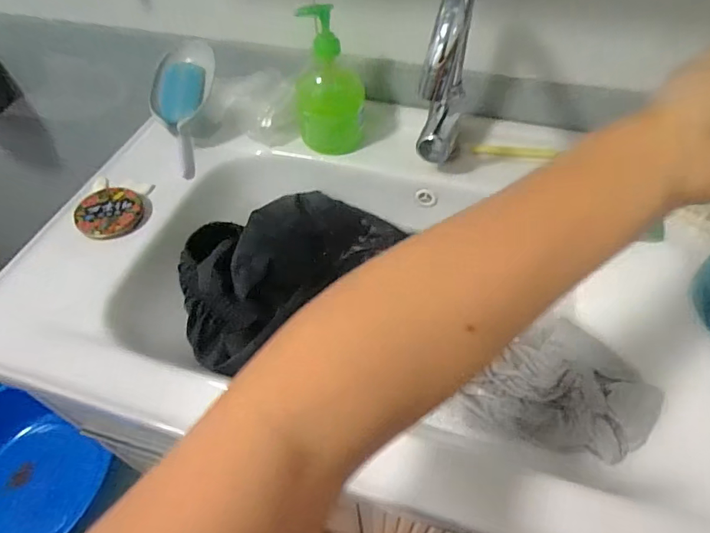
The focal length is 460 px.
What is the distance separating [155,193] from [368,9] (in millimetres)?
365

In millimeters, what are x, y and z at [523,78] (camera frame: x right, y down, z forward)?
(199, -222, 545)

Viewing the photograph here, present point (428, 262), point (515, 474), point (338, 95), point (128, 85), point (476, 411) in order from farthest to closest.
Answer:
point (128, 85), point (338, 95), point (476, 411), point (515, 474), point (428, 262)

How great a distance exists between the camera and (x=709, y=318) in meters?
0.418

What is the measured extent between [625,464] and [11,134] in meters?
1.079

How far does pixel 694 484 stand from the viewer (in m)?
0.377

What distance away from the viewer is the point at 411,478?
36.4cm

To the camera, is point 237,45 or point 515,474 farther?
point 237,45

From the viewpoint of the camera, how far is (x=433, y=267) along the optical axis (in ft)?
0.681

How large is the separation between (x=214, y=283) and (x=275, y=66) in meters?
0.321

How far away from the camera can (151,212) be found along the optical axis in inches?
21.07

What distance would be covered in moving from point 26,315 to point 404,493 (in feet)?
1.387

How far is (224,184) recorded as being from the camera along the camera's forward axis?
0.565 metres

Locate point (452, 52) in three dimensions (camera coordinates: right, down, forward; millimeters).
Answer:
(69, -153, 330)

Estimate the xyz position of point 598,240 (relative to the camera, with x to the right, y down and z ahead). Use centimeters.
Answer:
(11.7, -1.3, 22.1)

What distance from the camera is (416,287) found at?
0.670 ft

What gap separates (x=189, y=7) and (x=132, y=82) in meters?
0.520

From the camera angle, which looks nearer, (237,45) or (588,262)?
(588,262)

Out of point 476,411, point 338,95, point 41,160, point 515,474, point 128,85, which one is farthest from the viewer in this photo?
point 128,85

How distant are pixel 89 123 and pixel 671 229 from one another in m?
1.043

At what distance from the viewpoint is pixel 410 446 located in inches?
15.00

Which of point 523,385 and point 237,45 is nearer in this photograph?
point 523,385

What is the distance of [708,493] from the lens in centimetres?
37.0
